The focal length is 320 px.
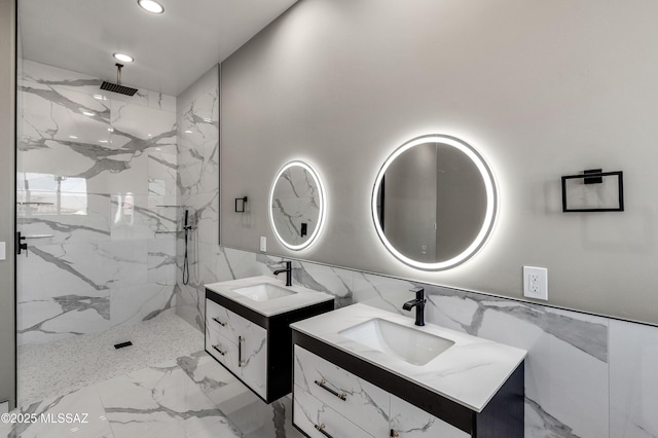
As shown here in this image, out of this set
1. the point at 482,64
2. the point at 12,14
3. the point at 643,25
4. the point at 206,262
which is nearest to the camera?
the point at 643,25

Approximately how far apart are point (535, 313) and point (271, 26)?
2.64 meters

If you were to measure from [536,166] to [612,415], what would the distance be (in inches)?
35.3

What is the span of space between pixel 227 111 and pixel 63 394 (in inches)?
103

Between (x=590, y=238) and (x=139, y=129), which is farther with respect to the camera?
(x=139, y=129)

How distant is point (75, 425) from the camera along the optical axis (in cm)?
202

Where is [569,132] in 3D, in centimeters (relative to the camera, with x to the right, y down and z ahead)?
(88, -32, 117)

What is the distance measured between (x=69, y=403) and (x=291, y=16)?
10.5ft

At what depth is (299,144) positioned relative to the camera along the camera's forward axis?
2.30 m

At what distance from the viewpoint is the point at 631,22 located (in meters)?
1.06

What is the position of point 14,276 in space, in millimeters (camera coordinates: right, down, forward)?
(-2159, 392, 2199)

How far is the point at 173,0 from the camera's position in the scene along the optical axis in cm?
227

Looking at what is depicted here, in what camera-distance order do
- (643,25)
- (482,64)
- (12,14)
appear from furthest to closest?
(12,14) > (482,64) > (643,25)

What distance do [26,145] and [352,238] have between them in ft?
11.2

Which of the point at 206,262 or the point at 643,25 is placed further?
the point at 206,262

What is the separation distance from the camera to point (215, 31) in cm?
266

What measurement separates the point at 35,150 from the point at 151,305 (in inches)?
80.4

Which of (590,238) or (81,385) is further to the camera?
(81,385)

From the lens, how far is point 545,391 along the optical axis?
3.96 feet

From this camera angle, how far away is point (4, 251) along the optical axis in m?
2.13

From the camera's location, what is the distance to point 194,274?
146 inches

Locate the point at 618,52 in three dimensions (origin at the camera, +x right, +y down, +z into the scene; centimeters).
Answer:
(98, -56, 108)

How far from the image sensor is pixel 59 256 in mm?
3322
